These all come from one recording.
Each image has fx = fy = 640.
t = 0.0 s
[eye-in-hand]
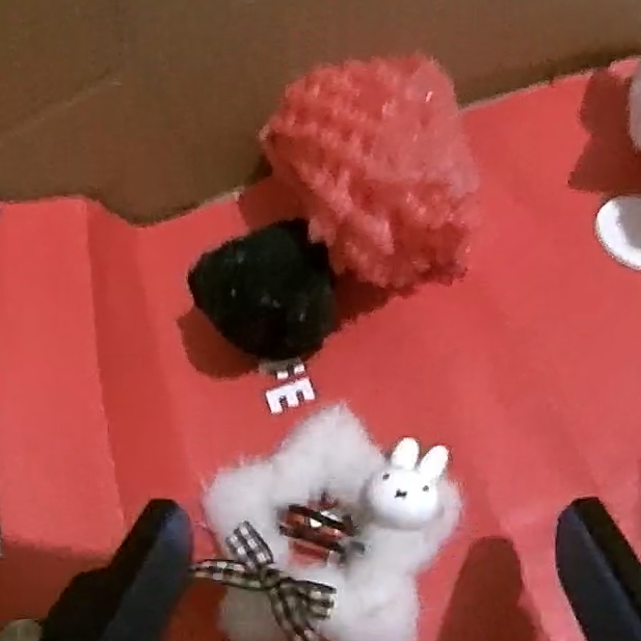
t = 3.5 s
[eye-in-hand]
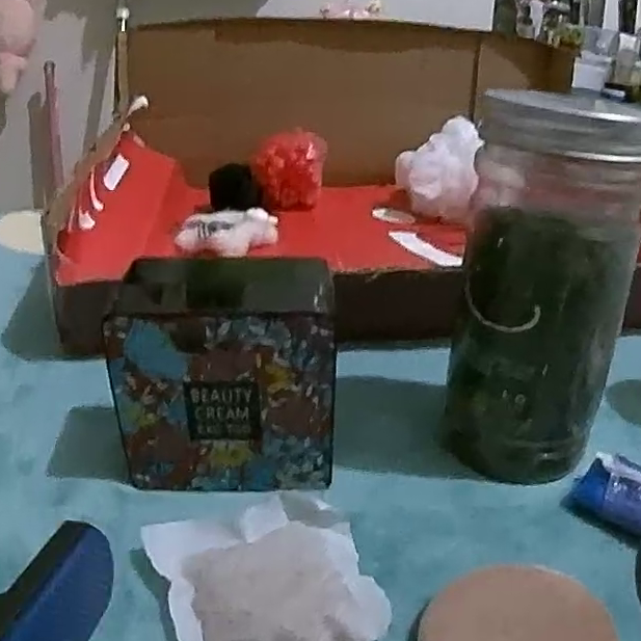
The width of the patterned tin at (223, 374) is 2.7 inches.
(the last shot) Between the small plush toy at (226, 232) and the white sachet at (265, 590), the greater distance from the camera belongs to the small plush toy.
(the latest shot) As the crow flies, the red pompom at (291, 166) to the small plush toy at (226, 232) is 3.4 inches.
